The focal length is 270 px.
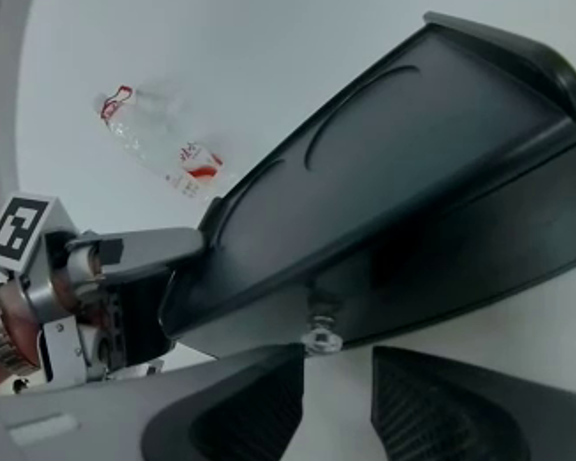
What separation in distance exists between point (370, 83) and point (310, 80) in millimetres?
250

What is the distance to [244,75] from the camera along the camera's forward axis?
36.7cm

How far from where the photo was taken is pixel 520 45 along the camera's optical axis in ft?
0.147

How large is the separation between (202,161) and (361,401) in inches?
16.25

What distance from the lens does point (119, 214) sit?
674 mm

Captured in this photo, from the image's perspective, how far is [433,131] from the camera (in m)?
0.089

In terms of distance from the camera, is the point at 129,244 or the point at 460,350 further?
the point at 129,244

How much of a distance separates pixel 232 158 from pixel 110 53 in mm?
278

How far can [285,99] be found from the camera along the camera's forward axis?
1.272 ft

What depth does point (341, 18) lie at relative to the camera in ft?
0.932

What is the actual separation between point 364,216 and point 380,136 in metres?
0.052

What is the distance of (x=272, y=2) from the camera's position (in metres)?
0.284

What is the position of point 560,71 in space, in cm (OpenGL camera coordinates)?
(6.0, 3.6, -3.5)

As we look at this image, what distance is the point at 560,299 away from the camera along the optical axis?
2.82 inches

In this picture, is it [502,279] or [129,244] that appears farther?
[129,244]

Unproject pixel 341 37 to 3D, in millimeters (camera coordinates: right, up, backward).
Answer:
(64, 259, -304)

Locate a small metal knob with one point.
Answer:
[320, 340]

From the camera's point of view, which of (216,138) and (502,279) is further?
(216,138)
